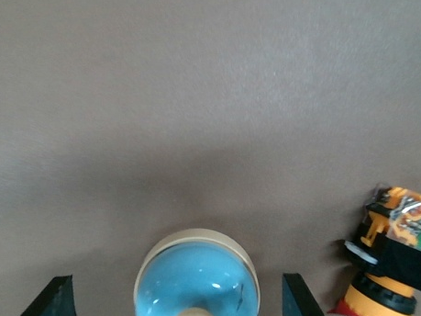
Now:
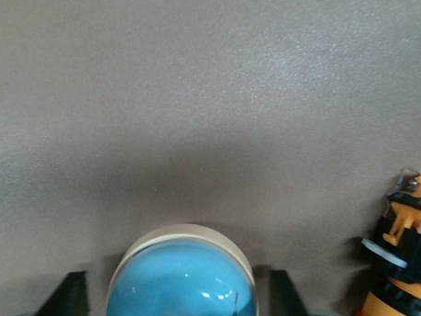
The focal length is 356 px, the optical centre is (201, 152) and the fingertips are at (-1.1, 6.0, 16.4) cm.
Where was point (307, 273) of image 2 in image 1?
[300, 269]
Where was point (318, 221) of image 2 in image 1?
[309, 226]
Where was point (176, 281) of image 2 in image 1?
[193, 275]
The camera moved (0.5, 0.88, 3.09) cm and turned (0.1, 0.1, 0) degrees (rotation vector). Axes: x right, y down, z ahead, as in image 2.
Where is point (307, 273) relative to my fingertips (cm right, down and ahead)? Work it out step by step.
In image 1: (300, 269)
Lens distortion: small
Corrected for the turn = (300, 269) rotated by (-0.1, -0.1, 0) degrees = (299, 270)
Shift in x = 299 − 307 = -8 px, too small to triangulate
Depth by eye ≈ 15.0 cm
Right of the camera = (x − centre x) × depth / focal length = (307 − 201) × 15.0 / 356 = 4.5 cm
Down from the camera = (y − centre y) × depth / focal length = (273 − 152) × 15.0 / 356 = 5.1 cm
Offset = (right, down, depth) − fingertips = (4.5, 5.1, 15.0) − (-1.1, 6.0, 16.4) = (5.6, -0.9, -1.4) cm
Would closing now pinch that exact spot? no
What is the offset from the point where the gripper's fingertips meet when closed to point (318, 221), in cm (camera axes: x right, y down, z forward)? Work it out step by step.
In image 1: (309, 226)
Lens distortion: small, but the shift is too small to rely on once the turn is undone
Depth by eye ≈ 14.8 cm
Right of the camera = (x − centre x) × depth / focal length = (318 − 201) × 14.8 / 356 = 4.9 cm
Down from the camera = (y − centre y) × depth / focal length = (221 − 152) × 14.8 / 356 = 2.9 cm
Offset = (right, down, depth) − fingertips = (4.9, 2.9, 14.8) − (-1.1, 6.0, 16.4) = (6.0, -3.1, -1.6) cm
Would closing now pinch that exact spot? no
